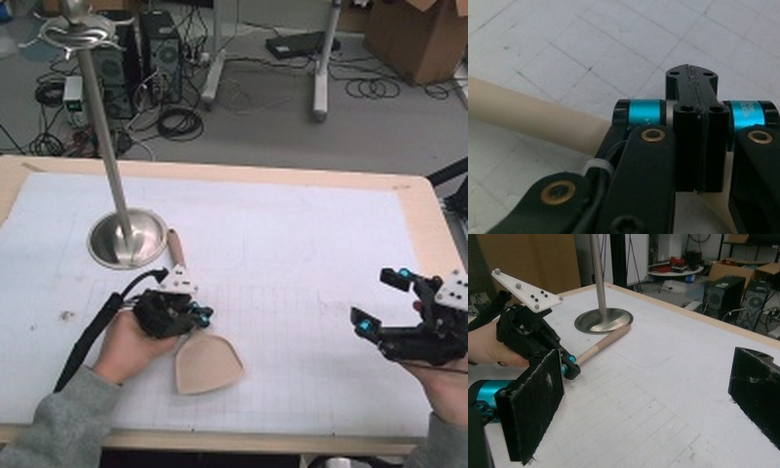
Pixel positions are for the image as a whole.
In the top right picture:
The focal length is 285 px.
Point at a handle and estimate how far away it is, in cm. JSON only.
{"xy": [502, 106], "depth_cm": 10.6}
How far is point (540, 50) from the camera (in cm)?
12.9
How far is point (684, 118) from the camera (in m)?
0.074
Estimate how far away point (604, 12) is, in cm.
14.2
